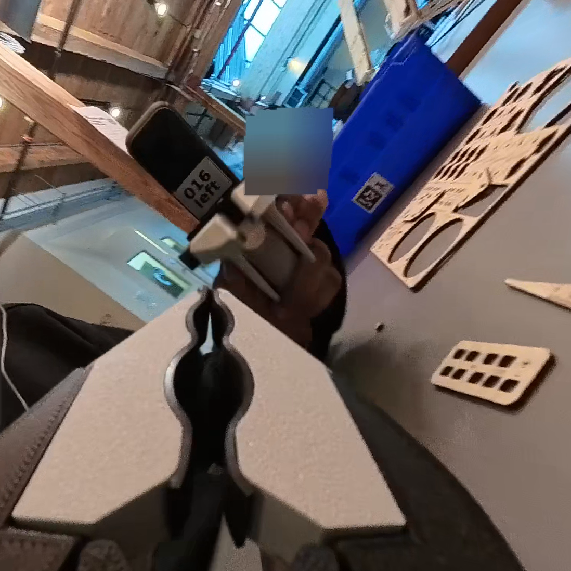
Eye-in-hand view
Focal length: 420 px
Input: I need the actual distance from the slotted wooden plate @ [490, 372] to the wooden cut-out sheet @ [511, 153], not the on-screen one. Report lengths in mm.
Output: 206
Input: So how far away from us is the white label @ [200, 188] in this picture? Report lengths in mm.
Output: 323
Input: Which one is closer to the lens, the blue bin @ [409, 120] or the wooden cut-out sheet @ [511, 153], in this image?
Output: wooden cut-out sheet
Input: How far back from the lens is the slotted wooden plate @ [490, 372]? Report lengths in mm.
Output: 183
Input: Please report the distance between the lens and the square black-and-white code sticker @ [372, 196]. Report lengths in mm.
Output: 546
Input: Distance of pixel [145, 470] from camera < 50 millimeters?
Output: No
